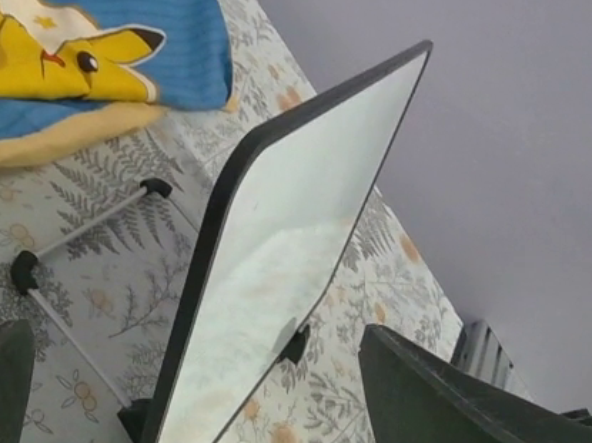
Q1. Distance from camera to the spot at (156, 171): does it exceed 72 cm?
A1. no

Q2. What depth would a depth sensor at the camera report for the spot at (180, 64)?
A2. about 53.4 cm

Q3. The spot at (293, 259) is how far from the camera?
A3. about 30.2 cm

